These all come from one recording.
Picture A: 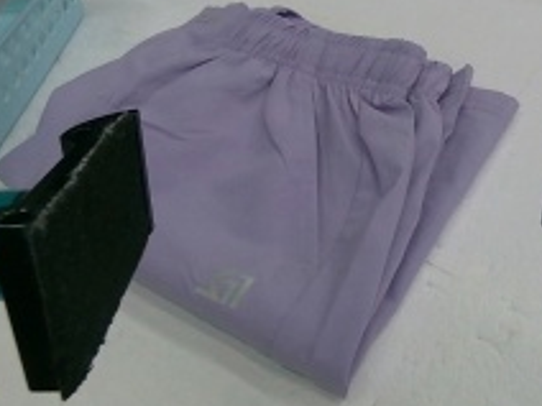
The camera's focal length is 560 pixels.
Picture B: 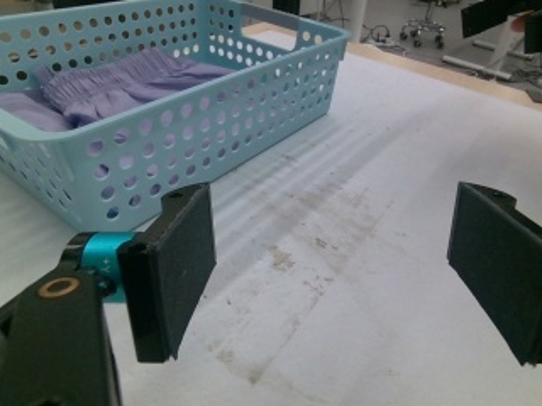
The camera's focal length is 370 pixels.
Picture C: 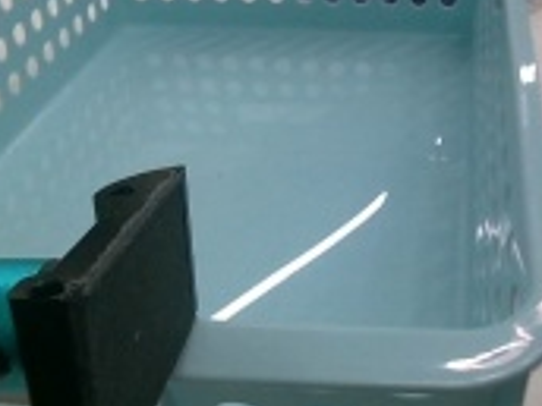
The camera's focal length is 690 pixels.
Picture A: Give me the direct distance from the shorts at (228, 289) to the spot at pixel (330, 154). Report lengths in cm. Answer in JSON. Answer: {"answer_cm": 8.8}
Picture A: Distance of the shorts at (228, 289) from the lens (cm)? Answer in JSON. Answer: {"answer_cm": 22.6}
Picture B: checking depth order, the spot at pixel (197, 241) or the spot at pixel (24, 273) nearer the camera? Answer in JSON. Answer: {"answer": "spot at pixel (197, 241)"}
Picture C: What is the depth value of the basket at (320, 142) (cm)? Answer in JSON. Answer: {"answer_cm": 29.6}
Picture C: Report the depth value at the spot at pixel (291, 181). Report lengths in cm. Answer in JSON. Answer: {"answer_cm": 27.7}
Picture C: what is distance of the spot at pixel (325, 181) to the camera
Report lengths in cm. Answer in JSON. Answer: {"answer_cm": 27.3}
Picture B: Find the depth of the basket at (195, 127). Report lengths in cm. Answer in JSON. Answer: {"answer_cm": 24.9}
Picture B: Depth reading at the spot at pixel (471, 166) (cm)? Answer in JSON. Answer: {"answer_cm": 33.5}
